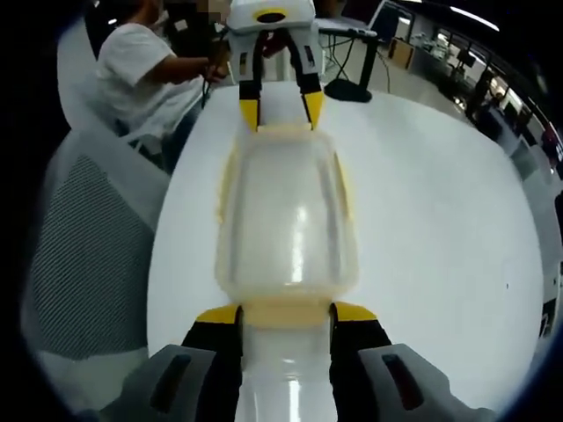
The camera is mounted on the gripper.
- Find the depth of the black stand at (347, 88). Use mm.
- about 295 millimeters
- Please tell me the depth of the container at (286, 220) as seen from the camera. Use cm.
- about 19.5 centimeters
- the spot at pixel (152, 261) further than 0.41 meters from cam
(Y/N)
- N
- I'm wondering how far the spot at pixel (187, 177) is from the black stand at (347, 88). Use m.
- about 0.338 meters
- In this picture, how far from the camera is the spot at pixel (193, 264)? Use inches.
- about 7.0 inches
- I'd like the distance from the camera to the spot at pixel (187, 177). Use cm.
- about 22.8 centimeters
